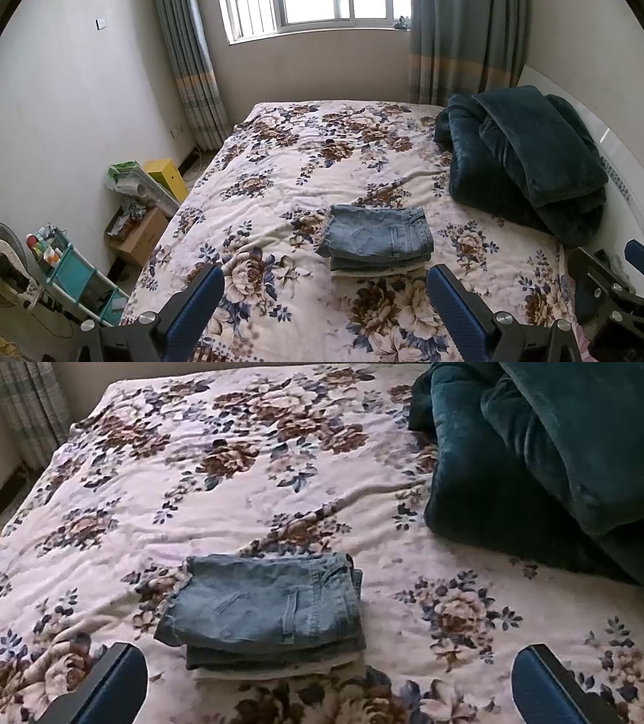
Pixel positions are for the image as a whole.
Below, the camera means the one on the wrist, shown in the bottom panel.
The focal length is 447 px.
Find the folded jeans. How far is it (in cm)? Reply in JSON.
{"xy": [267, 607], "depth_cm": 69.9}
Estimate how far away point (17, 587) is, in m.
0.884
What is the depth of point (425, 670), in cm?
71.6
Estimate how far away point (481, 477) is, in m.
0.848
